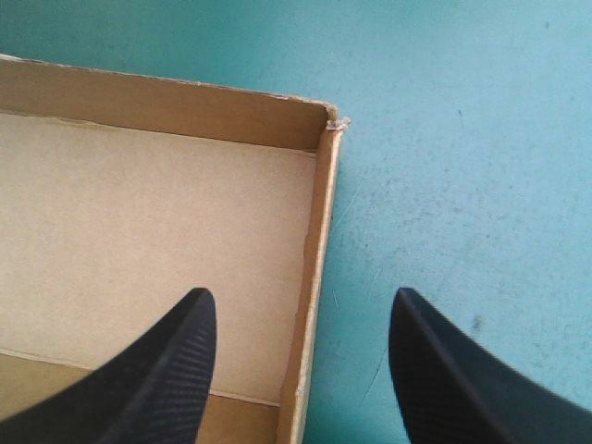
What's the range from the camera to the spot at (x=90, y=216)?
31.9cm or so.

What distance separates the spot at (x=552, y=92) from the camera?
The depth is 31.8cm.

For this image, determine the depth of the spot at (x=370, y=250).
31.6cm or so.

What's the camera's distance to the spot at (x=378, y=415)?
About 30.3cm.

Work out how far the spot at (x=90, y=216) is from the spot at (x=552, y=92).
Best guess: 33.1cm.

